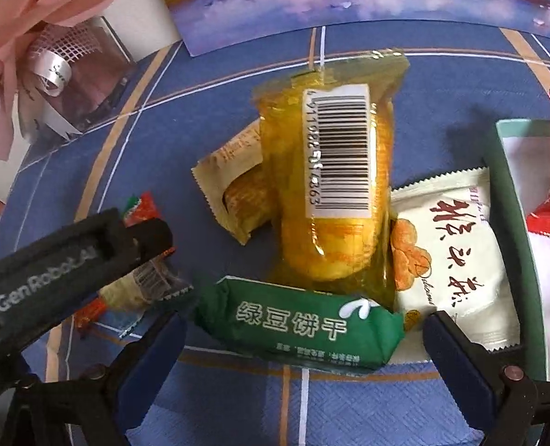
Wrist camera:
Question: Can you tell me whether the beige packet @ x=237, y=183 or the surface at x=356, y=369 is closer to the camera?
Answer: the surface at x=356, y=369

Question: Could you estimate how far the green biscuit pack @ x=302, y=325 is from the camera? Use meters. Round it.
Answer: 0.09 meters

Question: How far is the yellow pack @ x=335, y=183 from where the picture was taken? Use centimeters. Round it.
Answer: 10 centimeters

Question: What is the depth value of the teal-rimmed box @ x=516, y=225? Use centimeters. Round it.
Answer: 10 centimeters

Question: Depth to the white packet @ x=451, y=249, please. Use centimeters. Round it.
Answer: 11 centimeters

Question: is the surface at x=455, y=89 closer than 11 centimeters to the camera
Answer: no

